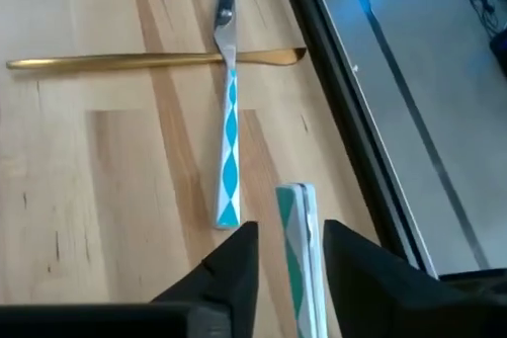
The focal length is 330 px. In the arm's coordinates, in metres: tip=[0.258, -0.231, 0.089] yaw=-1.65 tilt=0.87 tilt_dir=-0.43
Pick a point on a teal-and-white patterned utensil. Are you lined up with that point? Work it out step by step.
Teal-and-white patterned utensil: at (298, 248)
Going straight down, the gripper lands at: (294, 234)
Error right in the image ≈ 0.001 m
Error up in the image ≈ -0.005 m
Image right, in the arm's axes = (cos(yaw), sin(yaw)) = (cos(-1.65), sin(-1.65)) = (-0.079, -0.997)
Image up, in the arm's axes = (-sin(yaw), cos(yaw)) = (0.997, -0.079)
Move = error right × image right + error up × image up = 0.001 × (-0.079, -0.997) + (-0.005) × (0.997, -0.079) = (-0.005, -0.001) m
New position = tip + move = (0.258, -0.231) + (-0.005, -0.001) = (0.253, -0.232) m
Length of the move = √((-0.005)² + (-0.001)²) = 0.005 m
Lined up (within 0.02 m)? 0.005 < 0.02, so yes
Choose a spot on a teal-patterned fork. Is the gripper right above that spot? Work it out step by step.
Teal-patterned fork: at (227, 148)
Going straight down, the gripper lands at: (294, 234)
Error right in the image ≈ 0.000 m
Error up in the image ≈ 0.082 m
Image right, in the arm's axes = (cos(yaw), sin(yaw)) = (cos(-1.65), sin(-1.65)) = (-0.079, -0.997)
Image up, in the arm's axes = (-sin(yaw), cos(yaw)) = (0.997, -0.079)
Move = error right × image right + error up × image up = 0.000 × (-0.079, -0.997) + 0.082 × (0.997, -0.079) = (0.082, -0.006) m
New position = tip + move = (0.258, -0.231) + (0.082, -0.006) = (0.340, -0.237) m
Length of the move = √(0.082² + (-0.006)²) = 0.082 m
Lined up (within 0.02 m)? 0.082 ≥ 0.02, so no
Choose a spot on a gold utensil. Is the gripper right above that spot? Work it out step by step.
Gold utensil: at (156, 60)
Going straight down, the gripper lands at: (294, 234)
Error right in the image ≈ -0.053 m
Error up in the image ≈ 0.142 m
Image right, in the arm's axes = (cos(yaw), sin(yaw)) = (cos(-1.65), sin(-1.65)) = (-0.079, -0.997)
Image up, in the arm's axes = (-sin(yaw), cos(yaw)) = (0.997, -0.079)
Move = error right × image right + error up × image up = -0.053 × (-0.079, -0.997) + 0.142 × (0.997, -0.079) = (0.146, 0.042) m
New position = tip + move = (0.258, -0.231) + (0.146, 0.042) = (0.404, -0.189) m
Length of the move = √(0.146² + 0.042²) = 0.152 m
Lined up (within 0.02 m)? 0.152 ≥ 0.02, so no
